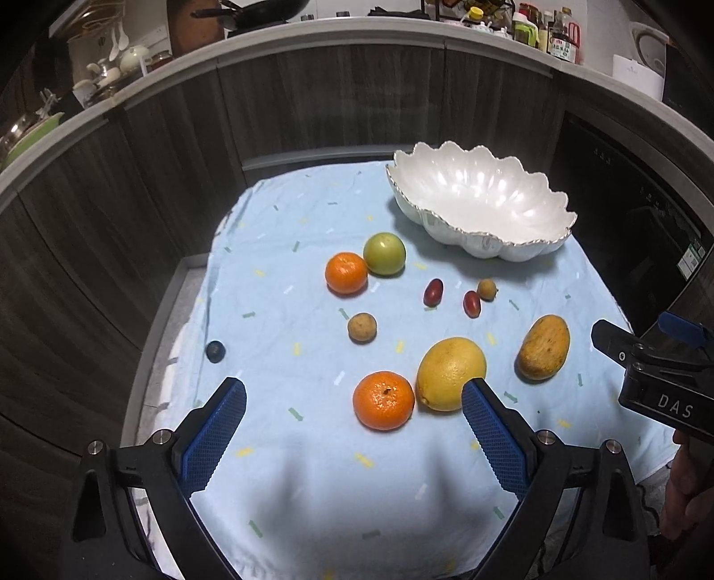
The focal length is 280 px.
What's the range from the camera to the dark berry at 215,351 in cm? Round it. approximately 24 centimeters
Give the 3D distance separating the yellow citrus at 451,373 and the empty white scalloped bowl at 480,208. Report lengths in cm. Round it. approximately 31 centimeters
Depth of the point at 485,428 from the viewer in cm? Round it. approximately 8 centimeters
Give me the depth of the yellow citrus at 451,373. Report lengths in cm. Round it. approximately 18 centimeters
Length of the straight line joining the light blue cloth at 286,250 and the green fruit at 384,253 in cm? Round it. approximately 13 centimeters
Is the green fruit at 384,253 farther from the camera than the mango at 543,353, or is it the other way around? the green fruit
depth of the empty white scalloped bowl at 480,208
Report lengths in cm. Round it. approximately 38 centimeters
